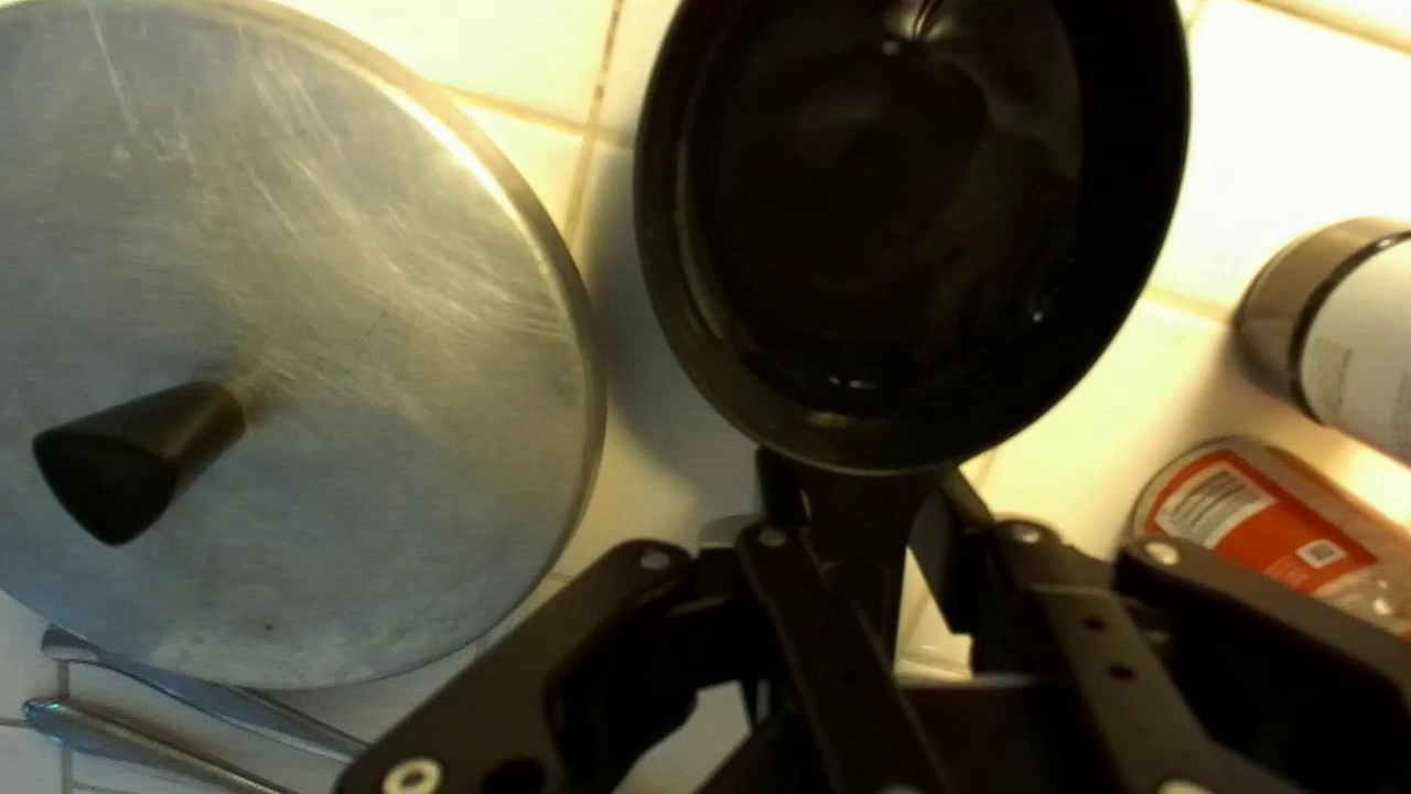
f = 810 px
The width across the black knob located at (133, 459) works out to 0.8 inches.
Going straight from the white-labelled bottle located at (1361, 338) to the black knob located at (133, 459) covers 8.7 inches.
